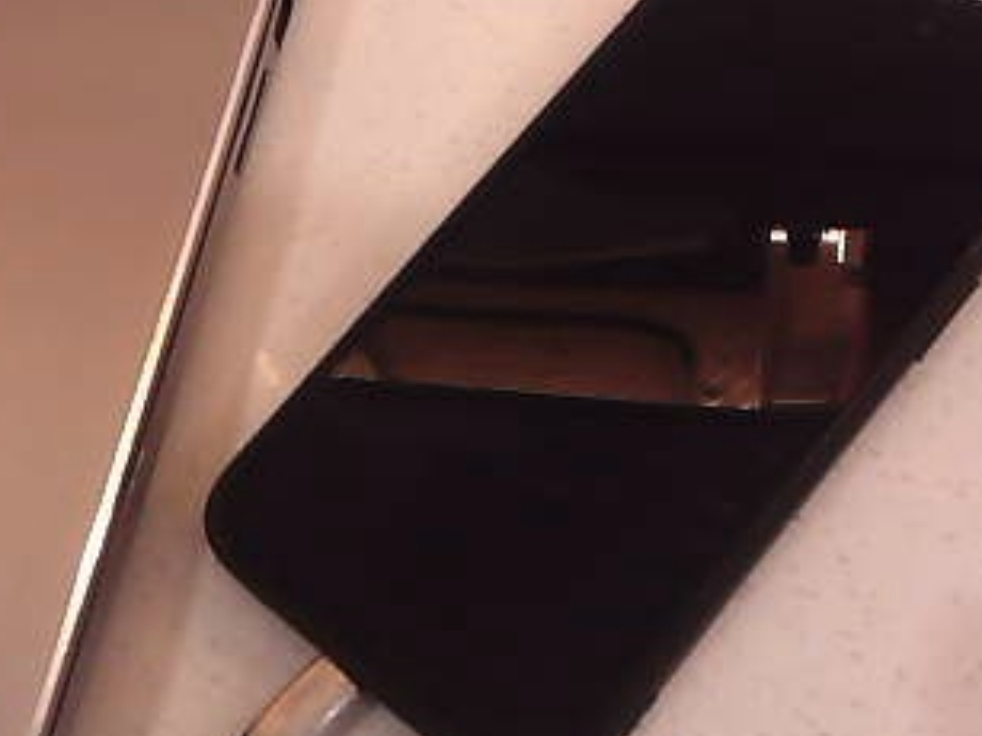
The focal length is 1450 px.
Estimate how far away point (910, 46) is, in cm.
26.2
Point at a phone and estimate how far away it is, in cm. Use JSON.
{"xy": [516, 491], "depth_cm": 23.8}
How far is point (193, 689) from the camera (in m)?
0.243
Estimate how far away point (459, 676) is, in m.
0.226
